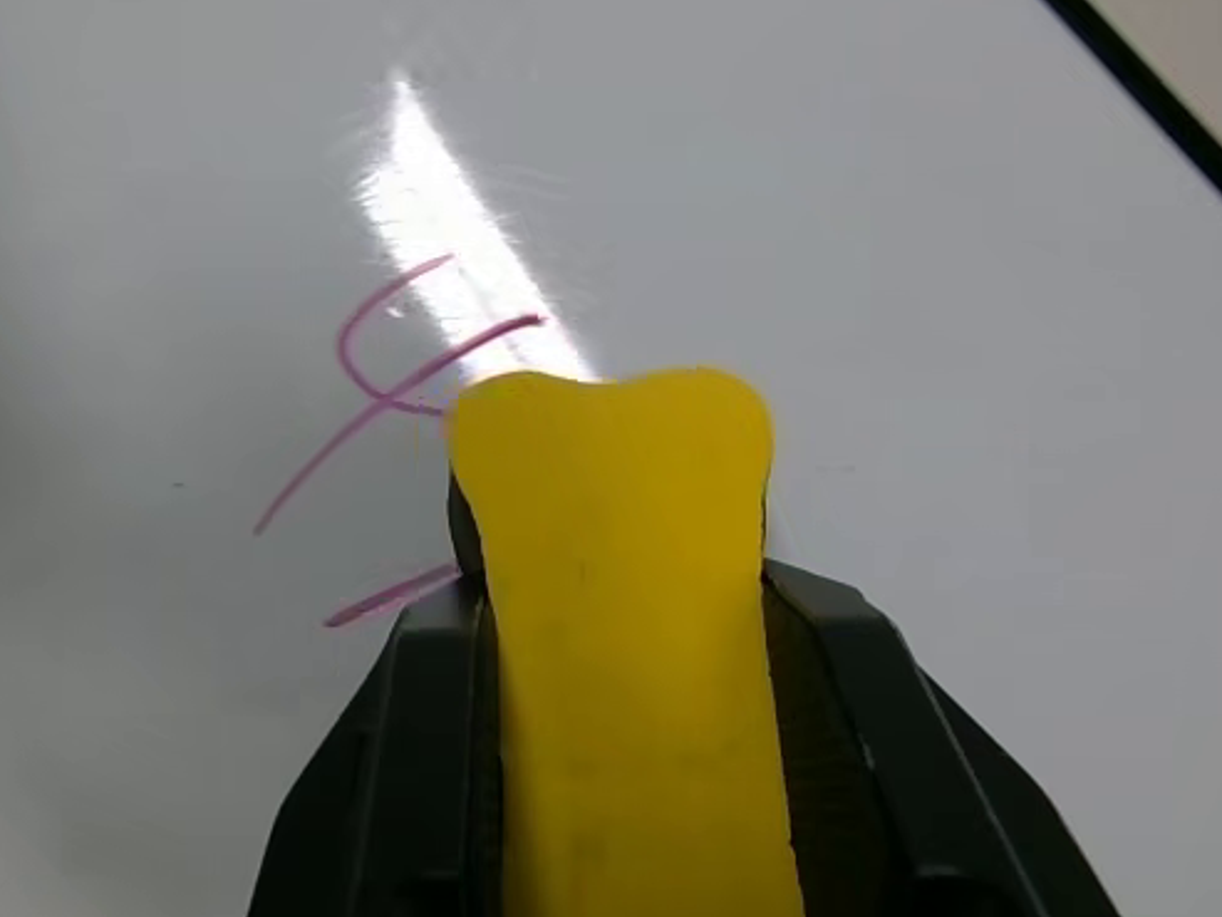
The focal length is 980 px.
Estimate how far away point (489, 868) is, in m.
0.069
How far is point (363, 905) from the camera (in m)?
0.061
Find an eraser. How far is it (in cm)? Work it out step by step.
Location: (625, 695)
Edges: (505, 734), (774, 715)
Size in the image = √((774 - 505)² + (734 - 715)²) = 270 px
Real size ≈ 2.4 cm
Depth = focal length × real size / size in the image = 980 × 2.4 / 270 = 8.7 cm
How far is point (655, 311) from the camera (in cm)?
14.3
